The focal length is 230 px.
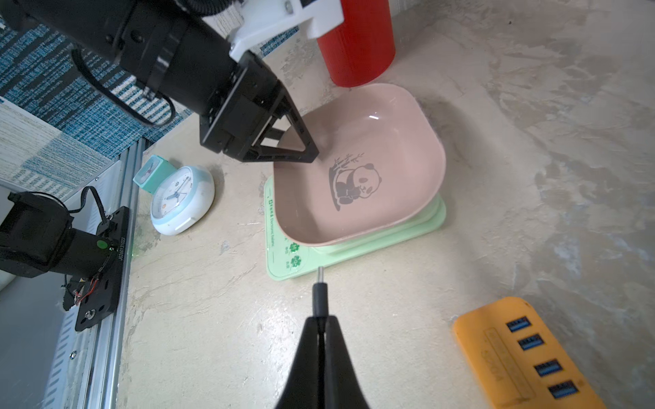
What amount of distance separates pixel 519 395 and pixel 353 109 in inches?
10.06

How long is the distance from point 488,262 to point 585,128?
0.145m

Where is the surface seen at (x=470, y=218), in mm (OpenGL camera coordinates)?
(133, -13, -208)

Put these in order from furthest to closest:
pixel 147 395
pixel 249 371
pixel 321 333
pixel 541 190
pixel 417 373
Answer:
1. pixel 147 395
2. pixel 249 371
3. pixel 541 190
4. pixel 417 373
5. pixel 321 333

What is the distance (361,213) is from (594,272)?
0.570 ft

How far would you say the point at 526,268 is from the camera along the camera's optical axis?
178 mm

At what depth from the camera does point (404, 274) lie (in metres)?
0.209

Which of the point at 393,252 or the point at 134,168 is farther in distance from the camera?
the point at 134,168

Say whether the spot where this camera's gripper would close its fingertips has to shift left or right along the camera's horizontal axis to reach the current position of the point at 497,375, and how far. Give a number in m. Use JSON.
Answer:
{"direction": "right", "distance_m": 0.103}

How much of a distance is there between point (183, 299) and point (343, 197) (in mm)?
243

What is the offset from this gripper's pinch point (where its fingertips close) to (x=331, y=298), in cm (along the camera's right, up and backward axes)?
(0.7, -3.7, -13.0)

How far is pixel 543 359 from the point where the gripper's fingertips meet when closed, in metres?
0.136

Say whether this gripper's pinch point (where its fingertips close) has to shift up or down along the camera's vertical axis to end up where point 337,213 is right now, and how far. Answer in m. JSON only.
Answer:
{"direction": "up", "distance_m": 0.040}

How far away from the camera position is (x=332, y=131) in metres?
0.282

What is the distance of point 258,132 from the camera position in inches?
7.17

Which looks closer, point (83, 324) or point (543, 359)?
point (543, 359)

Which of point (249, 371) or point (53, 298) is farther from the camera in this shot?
point (53, 298)

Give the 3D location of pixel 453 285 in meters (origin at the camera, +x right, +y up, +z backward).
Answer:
(0.108, -0.064, -0.191)

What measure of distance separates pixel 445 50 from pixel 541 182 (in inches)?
8.30

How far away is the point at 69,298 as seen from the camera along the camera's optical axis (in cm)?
37.7

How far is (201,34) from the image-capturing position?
155 millimetres

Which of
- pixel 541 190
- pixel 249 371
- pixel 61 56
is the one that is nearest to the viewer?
pixel 541 190

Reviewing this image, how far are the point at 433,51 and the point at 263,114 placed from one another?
280mm

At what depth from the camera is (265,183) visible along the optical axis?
0.334 metres

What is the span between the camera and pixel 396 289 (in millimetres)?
207

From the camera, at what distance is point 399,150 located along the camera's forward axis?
248 millimetres

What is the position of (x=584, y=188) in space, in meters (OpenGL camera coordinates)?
(0.210, 0.010, -0.185)
